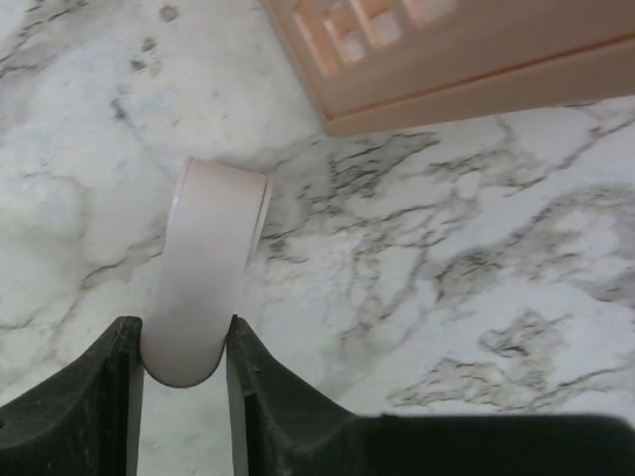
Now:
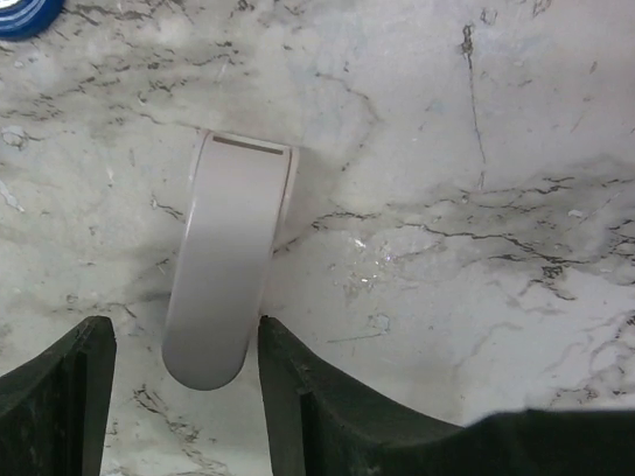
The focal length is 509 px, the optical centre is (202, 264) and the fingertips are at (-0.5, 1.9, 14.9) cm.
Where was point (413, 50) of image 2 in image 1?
[86, 131]
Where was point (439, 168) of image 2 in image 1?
[153, 207]
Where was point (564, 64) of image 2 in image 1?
[194, 100]
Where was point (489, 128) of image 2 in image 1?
[169, 163]
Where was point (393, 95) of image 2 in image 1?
[89, 167]
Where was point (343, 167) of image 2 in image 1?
[78, 235]
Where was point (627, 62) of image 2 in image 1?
[236, 81]
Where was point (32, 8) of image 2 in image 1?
out of view
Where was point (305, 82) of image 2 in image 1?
[19, 185]
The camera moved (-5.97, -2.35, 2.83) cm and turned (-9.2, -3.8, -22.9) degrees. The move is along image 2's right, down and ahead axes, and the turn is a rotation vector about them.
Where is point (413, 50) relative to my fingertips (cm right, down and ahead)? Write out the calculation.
In image 1: (86, 131)
Lens distortion: small
With the camera's turn undone = (86, 131) rotated by (9.2, 3.8, 22.9) degrees = (195, 12)
Parallax in x = 195 - 413 = -218 px
Pixels from centre = 195 - 202 = -7 px
Depth = (focal length · move right - pixels from centre · move ahead) / parallax = (509 · (-5.97) - (-7) · 2.83) / (-218) = (-3038.73 - (-19.81)) / (-218) = -3018.92 / (-218) = 13.8 cm
Right of the camera = (x - centre x) · depth / focal length = (413 - 202) · 13.8 / 509 = 5.7 cm
Down from the camera = (y - centre y) · depth / focal length = (50 - 264) · 13.8 / 509 = -5.8 cm
Offset = (right, down, depth) - fingertips = (5.7, -5.8, 13.8) - (-0.5, 1.9, 14.9) = (6.2, -7.7, -1.1) cm
Between the fingers? no
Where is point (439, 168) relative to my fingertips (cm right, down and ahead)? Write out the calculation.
In image 1: (153, 207)
Lens distortion: small
With the camera's turn undone = (153, 207) rotated by (9.2, 3.8, 22.9) degrees = (228, 116)
Parallax in x = 228 - 439 = -211 px
Pixels from centre = 228 - 202 = 26 px
Depth = (focal length · move right - pixels from centre · move ahead) / parallax = (509 · (-5.97) - 26 · 2.83) / (-211) = (-3038.73 - 73.58) / (-211) = -3112.31 / (-211) = 14.8 cm
Right of the camera = (x - centre x) · depth / focal length = (439 - 202) · 14.8 / 509 = 6.9 cm
Down from the camera = (y - centre y) · depth / focal length = (168 - 264) · 14.8 / 509 = -2.8 cm
Offset = (right, down, depth) - fingertips = (6.9, -2.8, 14.8) - (-0.5, 1.9, 14.9) = (7.4, -4.7, -0.1) cm
Between the fingers? no
